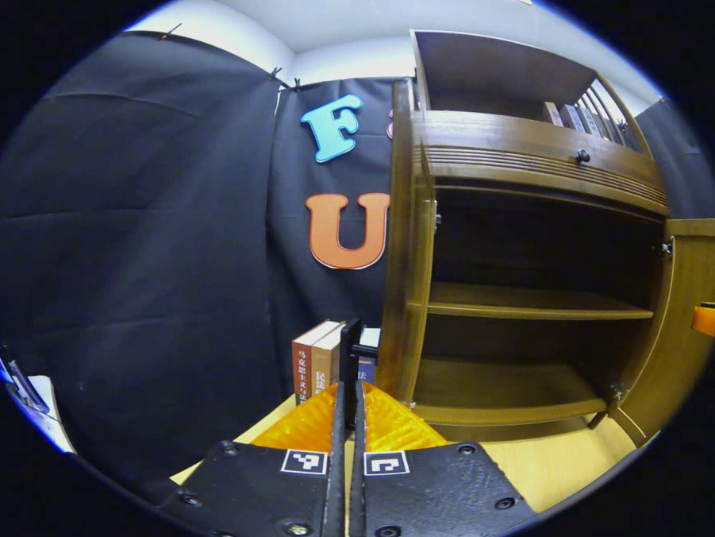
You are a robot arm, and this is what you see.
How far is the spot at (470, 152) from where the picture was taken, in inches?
around 13 inches
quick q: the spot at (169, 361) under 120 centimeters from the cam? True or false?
true
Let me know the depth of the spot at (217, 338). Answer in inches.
around 27 inches
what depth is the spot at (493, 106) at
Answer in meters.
around 0.61 meters
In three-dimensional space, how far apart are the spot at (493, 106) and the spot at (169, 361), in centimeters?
around 138 centimeters
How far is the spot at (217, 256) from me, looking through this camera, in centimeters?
around 67 centimeters
